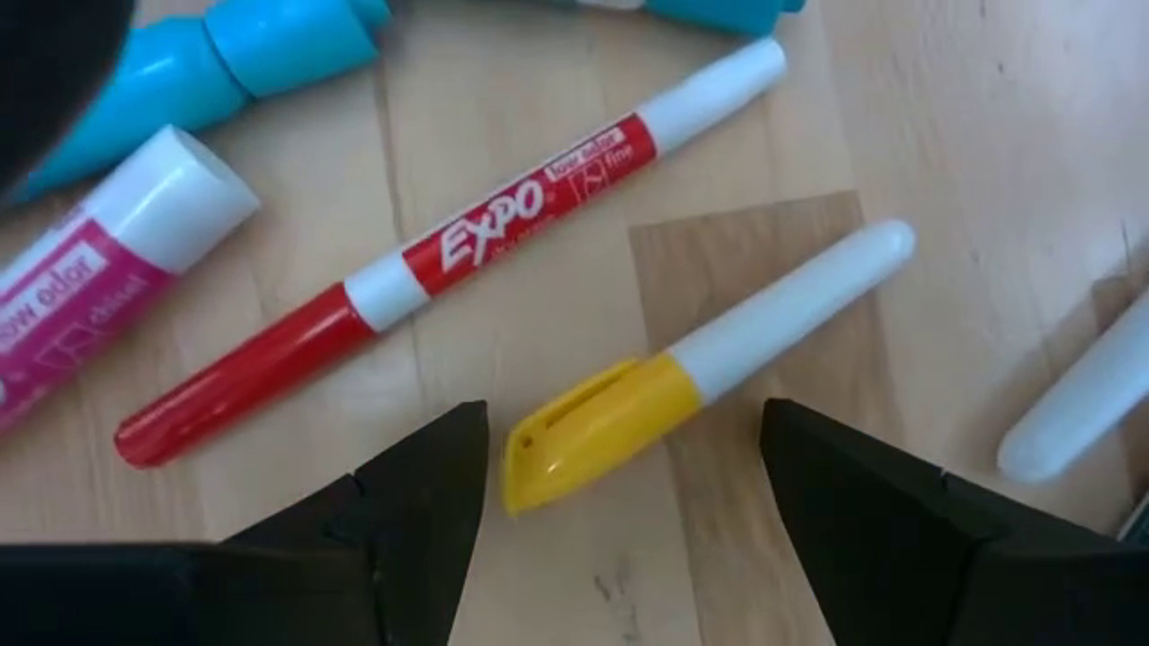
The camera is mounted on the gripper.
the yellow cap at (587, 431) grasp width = 1.5 centimetres
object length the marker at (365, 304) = 13.7 centimetres
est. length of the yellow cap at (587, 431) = 3.7 centimetres
